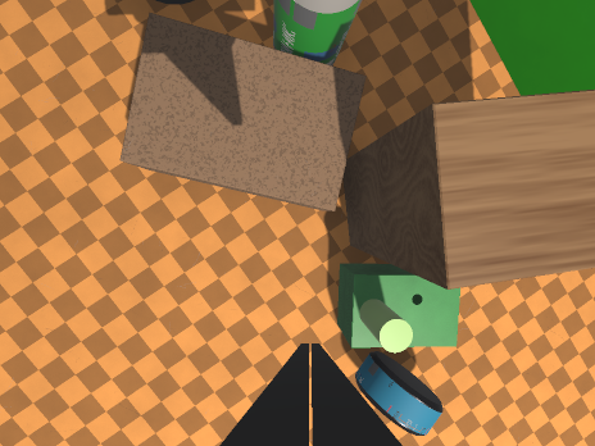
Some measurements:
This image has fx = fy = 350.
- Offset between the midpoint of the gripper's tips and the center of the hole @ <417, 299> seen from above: 4.8 inches
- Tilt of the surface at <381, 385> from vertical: 38°
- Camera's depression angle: 85°
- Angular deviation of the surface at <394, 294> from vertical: 90°
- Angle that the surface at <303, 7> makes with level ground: 90°
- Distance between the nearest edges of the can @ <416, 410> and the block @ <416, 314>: 0.7 inches
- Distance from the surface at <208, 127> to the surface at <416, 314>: 9.6 inches
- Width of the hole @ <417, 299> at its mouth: 0.4 inches
